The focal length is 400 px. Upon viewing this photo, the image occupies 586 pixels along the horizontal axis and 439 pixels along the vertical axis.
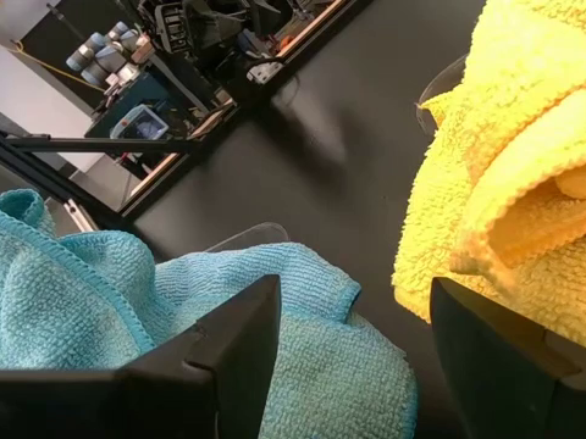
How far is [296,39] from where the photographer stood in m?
0.761

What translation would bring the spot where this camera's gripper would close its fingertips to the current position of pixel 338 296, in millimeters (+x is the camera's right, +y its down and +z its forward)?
(0, 11, 43)

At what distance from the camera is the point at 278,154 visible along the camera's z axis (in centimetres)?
54.8

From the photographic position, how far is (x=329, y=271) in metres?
0.160

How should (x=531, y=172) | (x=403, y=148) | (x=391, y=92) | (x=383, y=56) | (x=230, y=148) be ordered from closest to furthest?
(x=531, y=172) < (x=403, y=148) < (x=391, y=92) < (x=383, y=56) < (x=230, y=148)

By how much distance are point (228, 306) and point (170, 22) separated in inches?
20.24

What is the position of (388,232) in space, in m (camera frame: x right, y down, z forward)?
(0.077, 0.010, 0.312)

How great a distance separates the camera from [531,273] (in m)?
0.093

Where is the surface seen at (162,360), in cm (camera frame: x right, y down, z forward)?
(-2.0, 2.2, 6.2)

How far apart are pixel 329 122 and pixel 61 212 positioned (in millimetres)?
546

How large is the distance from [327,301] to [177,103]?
276.4 centimetres

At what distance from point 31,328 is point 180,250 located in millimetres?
431

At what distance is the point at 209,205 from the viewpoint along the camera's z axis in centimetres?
59.3

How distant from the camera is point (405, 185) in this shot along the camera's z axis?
1.095ft

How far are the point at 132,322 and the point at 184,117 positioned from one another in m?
2.793

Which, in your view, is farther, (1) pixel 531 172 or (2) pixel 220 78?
(2) pixel 220 78

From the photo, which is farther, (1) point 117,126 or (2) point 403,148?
(1) point 117,126

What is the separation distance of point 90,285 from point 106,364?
27mm

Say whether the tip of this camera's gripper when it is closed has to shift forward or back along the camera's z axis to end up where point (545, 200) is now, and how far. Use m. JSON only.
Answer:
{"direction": "back", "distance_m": 0.029}

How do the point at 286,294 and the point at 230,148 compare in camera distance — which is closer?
the point at 286,294

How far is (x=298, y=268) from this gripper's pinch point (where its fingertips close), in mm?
57

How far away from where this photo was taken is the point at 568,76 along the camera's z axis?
0.237 ft

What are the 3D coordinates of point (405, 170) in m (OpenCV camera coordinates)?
(0.101, -0.044, 0.348)

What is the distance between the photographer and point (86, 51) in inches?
96.22

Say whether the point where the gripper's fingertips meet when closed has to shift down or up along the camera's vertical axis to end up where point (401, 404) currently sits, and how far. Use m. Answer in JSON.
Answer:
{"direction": "down", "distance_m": 0.039}

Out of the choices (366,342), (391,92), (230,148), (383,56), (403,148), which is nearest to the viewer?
(366,342)

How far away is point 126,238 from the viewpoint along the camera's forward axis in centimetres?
16.4
